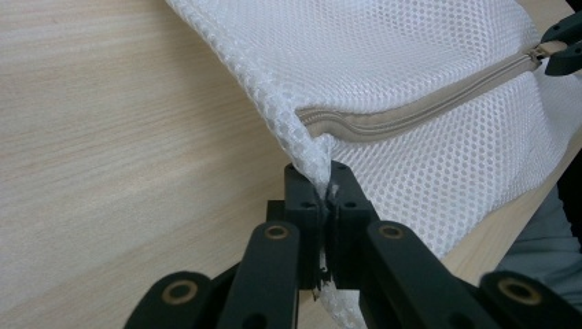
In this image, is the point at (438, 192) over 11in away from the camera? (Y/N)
N

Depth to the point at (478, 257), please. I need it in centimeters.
18.1

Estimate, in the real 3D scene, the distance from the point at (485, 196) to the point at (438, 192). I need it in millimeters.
35

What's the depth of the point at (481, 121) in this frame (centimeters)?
17.7

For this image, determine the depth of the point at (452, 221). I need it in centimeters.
14.3

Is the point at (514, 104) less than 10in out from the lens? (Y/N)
Y

